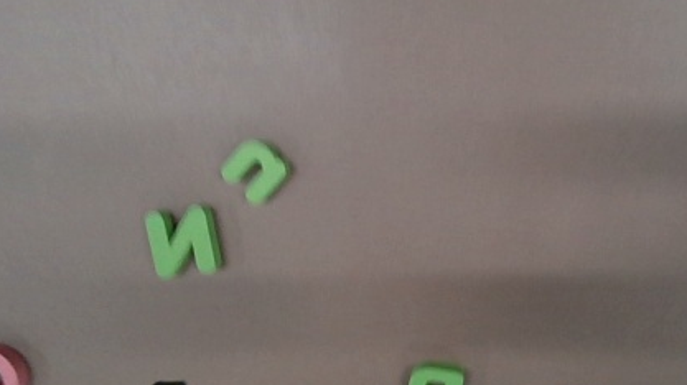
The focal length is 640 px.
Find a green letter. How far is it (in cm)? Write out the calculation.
Pixel: (193, 239)
Endpoints: (149, 246), (216, 238)
Apparent size = √((216 - 149)² + (246 - 238)²) = 67 px
Physical size ≈ 3.2 cm
Distance from the camera = focal length · physical size / apparent size = 640 · 3.2 / 67 = 30.6 cm
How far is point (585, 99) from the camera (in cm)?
28.1
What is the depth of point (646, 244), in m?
0.290
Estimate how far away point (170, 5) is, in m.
0.286
